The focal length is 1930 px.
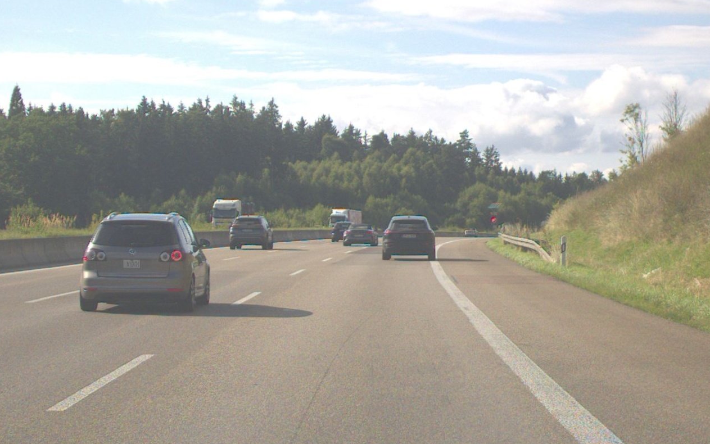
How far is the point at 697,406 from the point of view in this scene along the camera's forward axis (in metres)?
15.5

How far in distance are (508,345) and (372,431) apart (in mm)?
9224

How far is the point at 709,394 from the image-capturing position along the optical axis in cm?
1672

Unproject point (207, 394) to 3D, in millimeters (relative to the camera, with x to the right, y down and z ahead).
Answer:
(-1252, 1455, 16393)

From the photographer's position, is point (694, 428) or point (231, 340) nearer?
point (694, 428)

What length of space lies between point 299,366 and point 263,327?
6599 millimetres

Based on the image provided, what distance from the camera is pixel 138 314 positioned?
28768mm

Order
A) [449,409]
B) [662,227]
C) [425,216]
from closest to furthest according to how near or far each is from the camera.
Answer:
1. [449,409]
2. [662,227]
3. [425,216]

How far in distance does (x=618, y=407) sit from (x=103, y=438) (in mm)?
4590

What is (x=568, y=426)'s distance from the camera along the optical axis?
13.8 m

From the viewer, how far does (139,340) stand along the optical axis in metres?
23.2

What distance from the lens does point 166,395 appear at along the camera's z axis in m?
16.3

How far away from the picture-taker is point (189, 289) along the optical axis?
92.8 feet

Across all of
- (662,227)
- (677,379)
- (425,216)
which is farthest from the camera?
(425,216)

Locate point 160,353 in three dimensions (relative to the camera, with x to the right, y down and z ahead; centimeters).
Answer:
(-212, 142, 2100)

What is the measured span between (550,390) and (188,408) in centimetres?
349

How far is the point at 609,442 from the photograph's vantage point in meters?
13.0

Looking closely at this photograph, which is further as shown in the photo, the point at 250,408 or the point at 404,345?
the point at 404,345

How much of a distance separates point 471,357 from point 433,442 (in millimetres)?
7648

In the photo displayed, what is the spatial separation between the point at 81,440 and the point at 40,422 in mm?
1172

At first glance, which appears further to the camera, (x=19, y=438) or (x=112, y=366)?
(x=112, y=366)

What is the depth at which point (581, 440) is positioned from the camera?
1315cm

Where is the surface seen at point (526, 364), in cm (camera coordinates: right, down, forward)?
(175, 145, 1970)
